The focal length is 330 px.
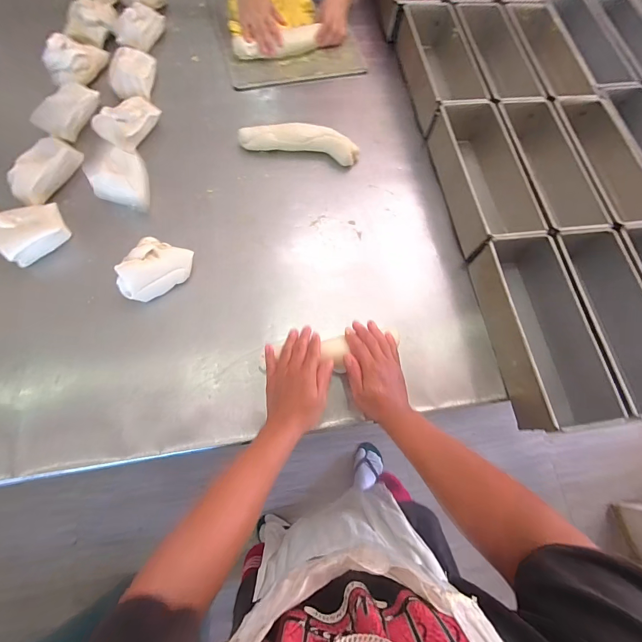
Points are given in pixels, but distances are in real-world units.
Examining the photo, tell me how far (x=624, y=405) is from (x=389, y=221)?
19.11 inches

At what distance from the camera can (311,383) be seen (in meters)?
0.473

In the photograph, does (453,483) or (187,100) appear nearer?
(453,483)

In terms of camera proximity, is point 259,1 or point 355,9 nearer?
point 259,1

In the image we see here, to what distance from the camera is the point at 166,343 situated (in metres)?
0.555

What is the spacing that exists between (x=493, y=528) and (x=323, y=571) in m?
0.201

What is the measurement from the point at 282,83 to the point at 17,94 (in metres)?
0.771

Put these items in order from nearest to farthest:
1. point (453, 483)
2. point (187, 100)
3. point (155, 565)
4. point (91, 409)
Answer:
point (155, 565)
point (453, 483)
point (91, 409)
point (187, 100)

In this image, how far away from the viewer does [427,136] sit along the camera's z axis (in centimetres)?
74.7

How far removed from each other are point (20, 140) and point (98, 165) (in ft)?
1.994

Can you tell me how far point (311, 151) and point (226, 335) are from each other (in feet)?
1.454

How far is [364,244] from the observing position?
653 mm

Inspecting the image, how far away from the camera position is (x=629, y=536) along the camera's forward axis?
128.9 cm

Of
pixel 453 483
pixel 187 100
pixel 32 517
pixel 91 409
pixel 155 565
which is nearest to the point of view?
pixel 155 565

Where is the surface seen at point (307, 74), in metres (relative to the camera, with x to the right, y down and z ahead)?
(-0.034, -0.611, 0.816)

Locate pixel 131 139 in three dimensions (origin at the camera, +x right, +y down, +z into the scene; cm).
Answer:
(-37.5, -36.0, 65.2)

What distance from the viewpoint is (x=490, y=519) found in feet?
1.134

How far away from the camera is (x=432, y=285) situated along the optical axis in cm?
62.2

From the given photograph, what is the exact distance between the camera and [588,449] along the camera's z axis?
1440 millimetres

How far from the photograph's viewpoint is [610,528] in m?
1.360

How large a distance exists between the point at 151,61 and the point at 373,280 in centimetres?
71.9

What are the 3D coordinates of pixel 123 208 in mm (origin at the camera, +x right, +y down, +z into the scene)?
(-385, -220, 639)

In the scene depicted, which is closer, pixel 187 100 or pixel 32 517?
pixel 187 100
